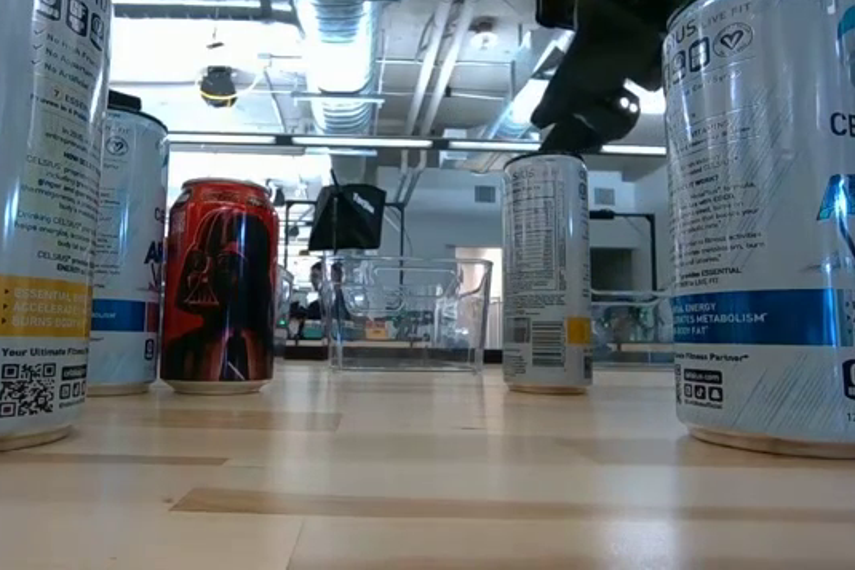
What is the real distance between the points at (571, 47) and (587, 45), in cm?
1.0
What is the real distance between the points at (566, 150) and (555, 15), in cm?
10.1
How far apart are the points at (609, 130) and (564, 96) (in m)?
0.10
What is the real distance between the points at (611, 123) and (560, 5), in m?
0.10
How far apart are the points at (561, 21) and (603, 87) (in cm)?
11.4
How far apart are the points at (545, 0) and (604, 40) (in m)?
0.09
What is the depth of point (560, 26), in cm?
40.4
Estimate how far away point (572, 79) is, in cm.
32.3
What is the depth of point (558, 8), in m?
0.39
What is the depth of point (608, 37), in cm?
31.9
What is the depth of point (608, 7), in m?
0.30
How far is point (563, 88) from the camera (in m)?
0.33
